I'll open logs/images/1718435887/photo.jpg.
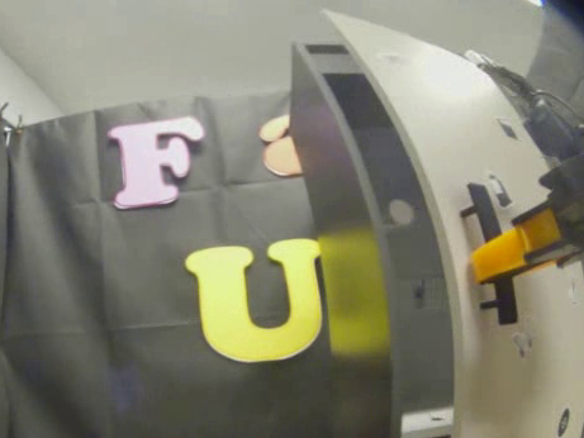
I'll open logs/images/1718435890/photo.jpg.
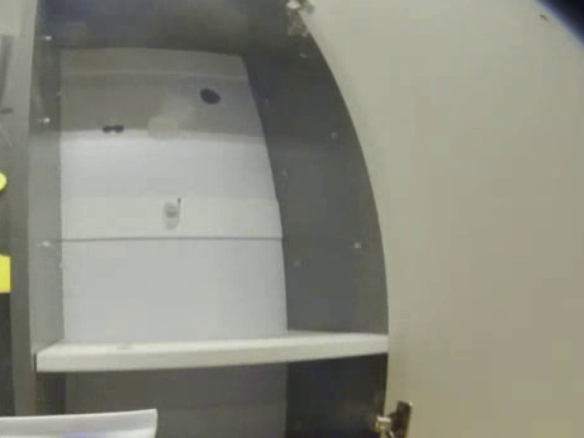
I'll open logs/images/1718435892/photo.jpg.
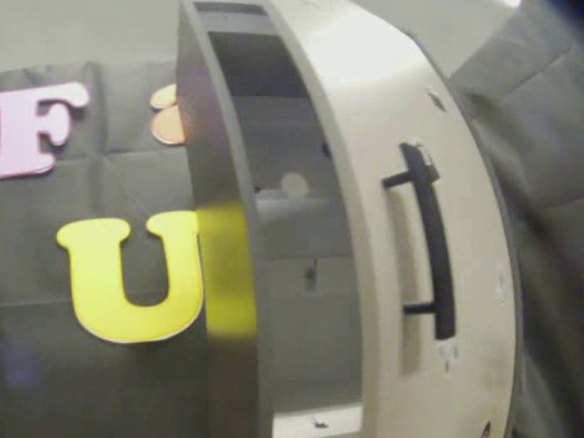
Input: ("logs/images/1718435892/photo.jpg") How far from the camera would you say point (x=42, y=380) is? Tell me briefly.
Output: Somewhere near 2.3 feet.
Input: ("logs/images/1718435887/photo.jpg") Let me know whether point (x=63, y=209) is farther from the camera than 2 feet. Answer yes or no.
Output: yes
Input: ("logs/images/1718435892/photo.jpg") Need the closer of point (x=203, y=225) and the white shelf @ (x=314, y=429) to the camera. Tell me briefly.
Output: The white shelf @ (x=314, y=429), by the look of it.
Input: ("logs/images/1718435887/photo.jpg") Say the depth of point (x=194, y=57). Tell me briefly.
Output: Somewhere near 8.7 feet.
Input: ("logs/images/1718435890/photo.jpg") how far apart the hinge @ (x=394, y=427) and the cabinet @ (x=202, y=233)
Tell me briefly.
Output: Estimated: 1.5 feet.
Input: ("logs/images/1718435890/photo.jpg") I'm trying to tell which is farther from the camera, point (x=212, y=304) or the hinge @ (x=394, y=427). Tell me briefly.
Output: Point (x=212, y=304), I'd say.
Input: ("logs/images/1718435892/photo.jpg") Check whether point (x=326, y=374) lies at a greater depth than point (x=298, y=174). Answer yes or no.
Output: no
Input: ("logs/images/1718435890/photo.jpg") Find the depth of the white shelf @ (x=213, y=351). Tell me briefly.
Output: I'd say 1.0 feet.
